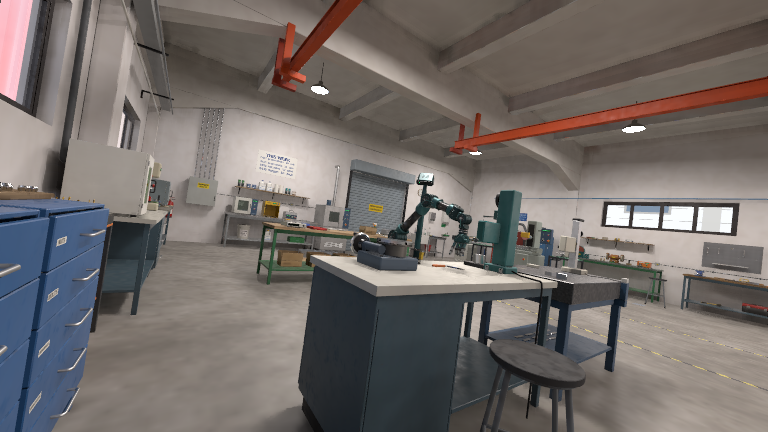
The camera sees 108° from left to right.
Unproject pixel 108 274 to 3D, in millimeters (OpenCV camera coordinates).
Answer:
(-2733, 580, 2814)

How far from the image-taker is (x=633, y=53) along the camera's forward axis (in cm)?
487.0

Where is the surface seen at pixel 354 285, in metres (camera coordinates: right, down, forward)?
(-0.130, 0.306, 1.249)

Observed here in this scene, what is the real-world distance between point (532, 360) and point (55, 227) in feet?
5.36

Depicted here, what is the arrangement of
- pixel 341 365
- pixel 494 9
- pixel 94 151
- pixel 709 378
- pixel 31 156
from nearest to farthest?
pixel 341 365
pixel 31 156
pixel 94 151
pixel 709 378
pixel 494 9

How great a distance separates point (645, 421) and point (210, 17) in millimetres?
5625

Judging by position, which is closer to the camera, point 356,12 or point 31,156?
point 31,156

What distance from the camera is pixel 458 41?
5.14 m

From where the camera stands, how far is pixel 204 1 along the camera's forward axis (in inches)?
131.11

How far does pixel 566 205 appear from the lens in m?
9.79

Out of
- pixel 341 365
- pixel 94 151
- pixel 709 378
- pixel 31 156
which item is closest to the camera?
pixel 341 365

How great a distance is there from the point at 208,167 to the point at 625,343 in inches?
345.14

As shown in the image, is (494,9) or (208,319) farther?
(494,9)

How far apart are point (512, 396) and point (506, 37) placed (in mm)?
4772

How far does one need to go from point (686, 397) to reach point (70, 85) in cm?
574.2

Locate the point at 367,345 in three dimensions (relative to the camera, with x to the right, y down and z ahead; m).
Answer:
(-0.065, 0.509, 1.114)

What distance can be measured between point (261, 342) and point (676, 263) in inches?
398.42

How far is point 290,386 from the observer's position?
5.827 feet

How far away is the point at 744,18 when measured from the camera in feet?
12.83

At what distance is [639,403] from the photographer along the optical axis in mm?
2139

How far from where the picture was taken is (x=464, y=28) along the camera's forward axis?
481.4 cm

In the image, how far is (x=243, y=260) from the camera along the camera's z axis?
220.11 inches

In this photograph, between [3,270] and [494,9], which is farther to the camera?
[494,9]
